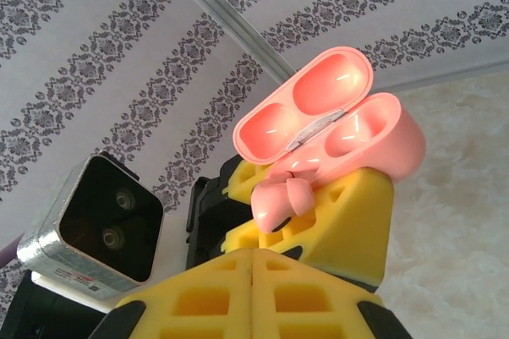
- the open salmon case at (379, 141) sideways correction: 4 cm to the right
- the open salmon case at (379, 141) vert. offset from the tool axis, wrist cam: 3 cm up
